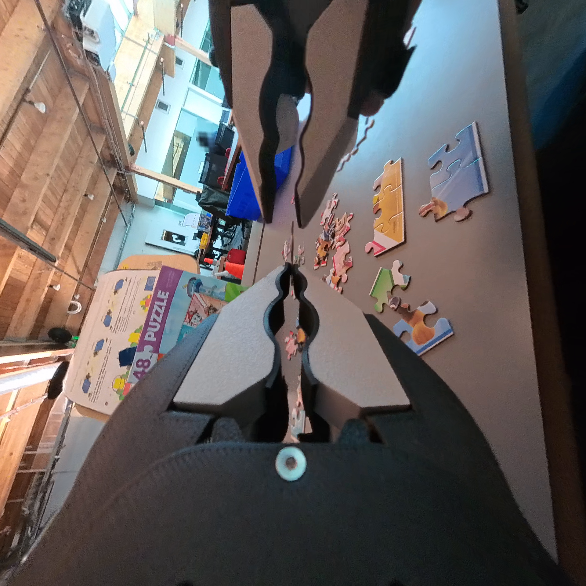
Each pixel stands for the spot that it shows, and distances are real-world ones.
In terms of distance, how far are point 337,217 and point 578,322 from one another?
0.884 feet

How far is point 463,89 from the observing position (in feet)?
0.673

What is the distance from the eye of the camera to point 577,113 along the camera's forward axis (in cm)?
15.5

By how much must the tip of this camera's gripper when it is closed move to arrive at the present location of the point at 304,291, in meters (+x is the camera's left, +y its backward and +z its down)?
(-0.005, 0.042, 0.015)

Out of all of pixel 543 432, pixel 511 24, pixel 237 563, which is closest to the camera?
pixel 237 563

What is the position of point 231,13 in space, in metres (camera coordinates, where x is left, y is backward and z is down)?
(0.030, -0.119, -0.136)

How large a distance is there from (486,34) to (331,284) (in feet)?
0.830

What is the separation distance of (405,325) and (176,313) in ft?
1.086

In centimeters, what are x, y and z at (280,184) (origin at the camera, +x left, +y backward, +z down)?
(3.4, -66.3, -29.3)

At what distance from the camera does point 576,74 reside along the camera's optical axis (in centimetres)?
51.6

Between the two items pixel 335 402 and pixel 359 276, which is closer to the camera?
pixel 335 402

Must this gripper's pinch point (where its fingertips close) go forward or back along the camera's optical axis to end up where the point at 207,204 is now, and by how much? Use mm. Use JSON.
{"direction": "forward", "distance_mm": 3830}

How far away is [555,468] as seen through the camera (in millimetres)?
114

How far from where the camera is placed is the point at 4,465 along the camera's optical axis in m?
4.710

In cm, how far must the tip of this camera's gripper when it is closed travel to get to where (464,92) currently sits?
21.2

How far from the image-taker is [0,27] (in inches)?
113.68

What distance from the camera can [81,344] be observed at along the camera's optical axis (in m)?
0.541

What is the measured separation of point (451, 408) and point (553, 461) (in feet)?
0.356

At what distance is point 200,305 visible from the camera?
40.6 centimetres

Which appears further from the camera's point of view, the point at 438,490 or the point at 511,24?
the point at 511,24

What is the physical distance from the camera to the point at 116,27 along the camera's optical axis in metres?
4.843

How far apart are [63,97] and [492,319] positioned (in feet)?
21.470

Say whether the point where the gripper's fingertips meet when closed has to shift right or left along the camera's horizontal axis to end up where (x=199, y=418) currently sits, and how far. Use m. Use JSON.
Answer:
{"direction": "left", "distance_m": 0.023}

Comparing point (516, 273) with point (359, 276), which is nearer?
point (516, 273)

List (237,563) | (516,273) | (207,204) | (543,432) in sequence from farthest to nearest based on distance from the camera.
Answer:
(207,204) > (516,273) > (543,432) > (237,563)

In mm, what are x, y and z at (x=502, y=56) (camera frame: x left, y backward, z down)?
(-153, -180, -173)

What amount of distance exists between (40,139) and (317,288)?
6.029 m
